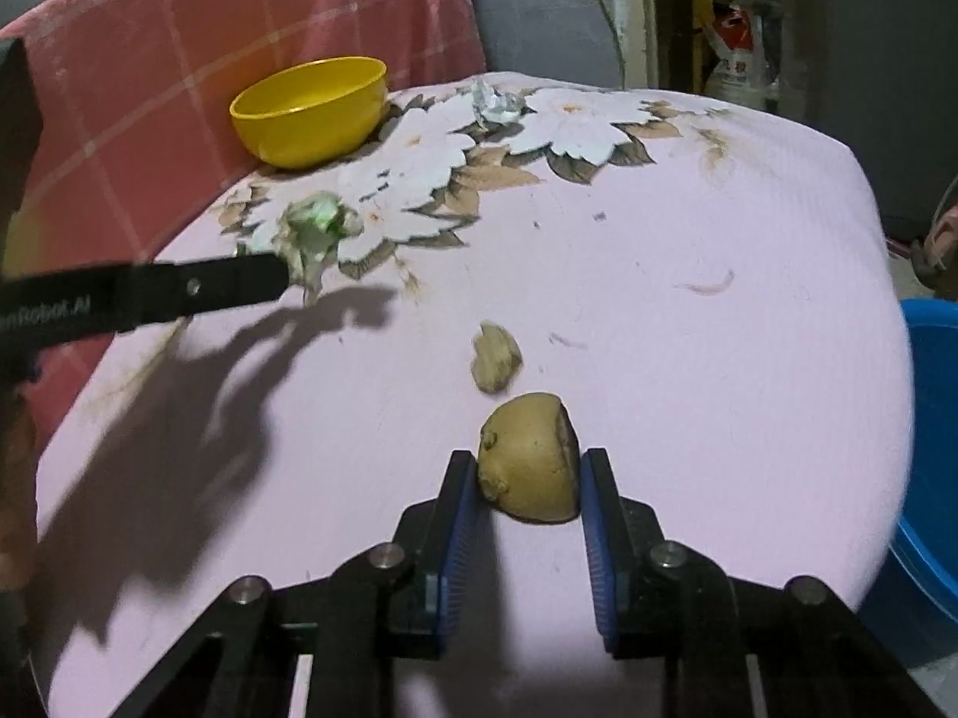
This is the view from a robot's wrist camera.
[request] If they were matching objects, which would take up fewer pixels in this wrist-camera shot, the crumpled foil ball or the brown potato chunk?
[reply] the crumpled foil ball
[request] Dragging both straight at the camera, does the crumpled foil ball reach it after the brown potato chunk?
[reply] yes
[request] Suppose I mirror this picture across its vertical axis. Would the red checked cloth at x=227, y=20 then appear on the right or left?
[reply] right
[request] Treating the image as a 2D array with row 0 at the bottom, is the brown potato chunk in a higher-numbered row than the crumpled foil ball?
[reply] no
